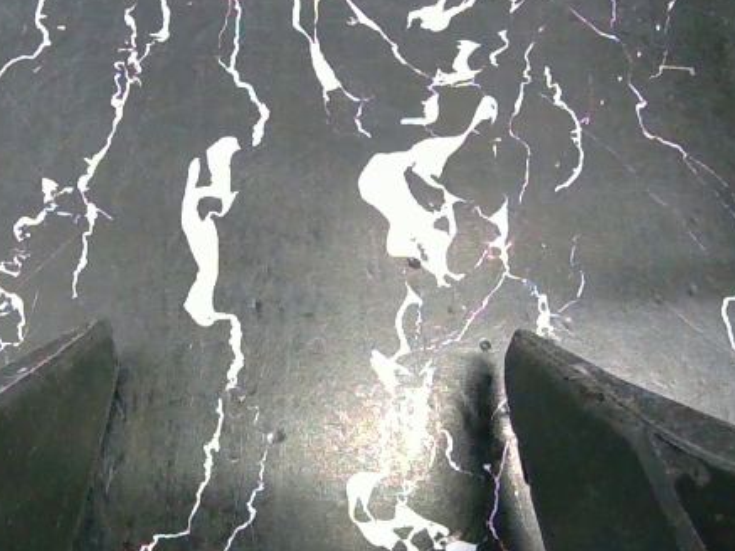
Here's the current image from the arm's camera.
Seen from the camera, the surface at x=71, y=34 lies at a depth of 18.0 centimeters.
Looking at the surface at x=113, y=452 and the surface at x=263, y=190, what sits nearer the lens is the surface at x=113, y=452.
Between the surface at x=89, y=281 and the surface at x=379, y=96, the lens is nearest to the surface at x=89, y=281.
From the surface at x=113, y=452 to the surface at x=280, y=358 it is 4.3 centimeters.
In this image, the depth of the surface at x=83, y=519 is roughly 14.0 centimeters.
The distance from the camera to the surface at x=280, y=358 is 15.7 centimeters.
